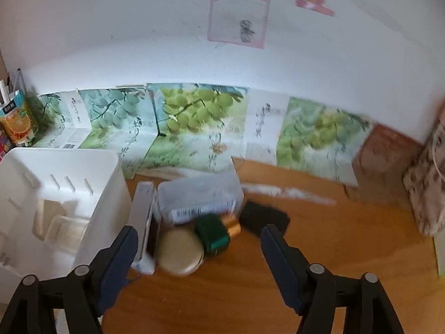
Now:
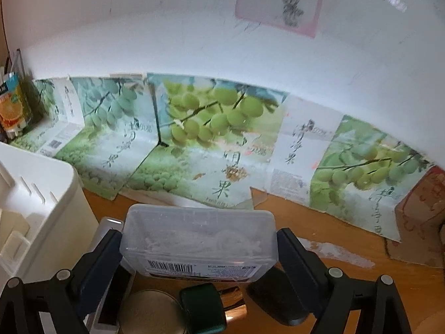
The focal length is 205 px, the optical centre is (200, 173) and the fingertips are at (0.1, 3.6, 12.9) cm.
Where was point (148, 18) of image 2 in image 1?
[145, 43]
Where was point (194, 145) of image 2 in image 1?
[186, 132]
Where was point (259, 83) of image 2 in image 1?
[228, 83]
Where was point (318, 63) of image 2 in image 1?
[267, 65]
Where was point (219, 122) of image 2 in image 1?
[203, 113]
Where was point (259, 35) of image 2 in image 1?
[225, 50]
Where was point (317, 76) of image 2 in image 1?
[268, 73]
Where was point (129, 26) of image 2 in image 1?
[130, 48]
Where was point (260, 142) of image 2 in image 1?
[234, 123]
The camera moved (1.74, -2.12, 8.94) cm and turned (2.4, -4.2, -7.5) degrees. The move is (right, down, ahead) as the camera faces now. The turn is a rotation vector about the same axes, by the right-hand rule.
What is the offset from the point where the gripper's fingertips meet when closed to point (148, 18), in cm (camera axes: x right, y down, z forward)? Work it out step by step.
Match in image 1: (145, 43)
Lens distortion: too large to triangulate
Depth ≈ 16.4 cm
Right of the camera ≈ -5.4 cm
Down from the camera ≈ -16.2 cm
Offset = (right, down, depth) − fingertips = (-5.4, -16.2, 16.4) − (0.1, 3.6, 12.9) = (-5.5, -19.8, 3.5) cm
Would the fingertips close on that exact spot? no
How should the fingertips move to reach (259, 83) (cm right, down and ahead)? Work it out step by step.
Match in image 1: (228, 83)
Lens distortion: large, but it mostly cancels out here
Without the rotation = (228, 83) rotated by (-2.4, 4.2, 7.5) degrees = (254, 97)
Disparity in y = 97 − 83 = 14 px
Pixels from centre = 97 − 173 = -76 px
Depth = (focal length × move down − pixels from centre × move ahead) / disparity = (205 × (-2.12) − (-76) × 8.94) / 14 = (-434.6 − (-679.44)) / 14 = 244.84 / 14 = 17.5 cm
Right of the camera ≈ 5.6 cm
Down from the camera ≈ -8.5 cm
Offset = (right, down, depth) − fingertips = (5.6, -8.5, 17.5) − (0.1, 3.6, 12.9) = (5.5, -12.1, 4.6) cm
Would the fingertips close on that exact spot? no
